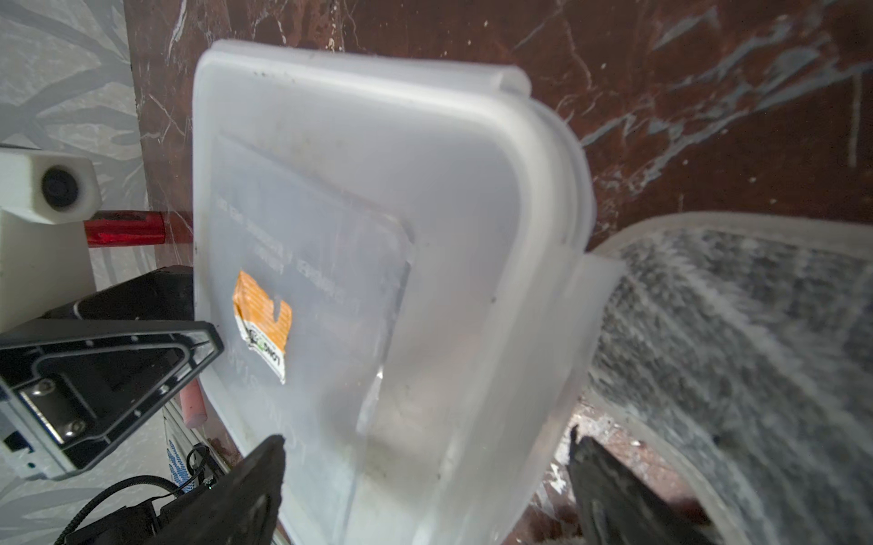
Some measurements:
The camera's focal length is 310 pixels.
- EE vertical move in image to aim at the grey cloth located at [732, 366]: Up
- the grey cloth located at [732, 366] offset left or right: Right by 0.087 metres
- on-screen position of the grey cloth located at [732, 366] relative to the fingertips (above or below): Above
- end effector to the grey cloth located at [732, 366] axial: 0.006 metres
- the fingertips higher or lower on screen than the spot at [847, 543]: Higher
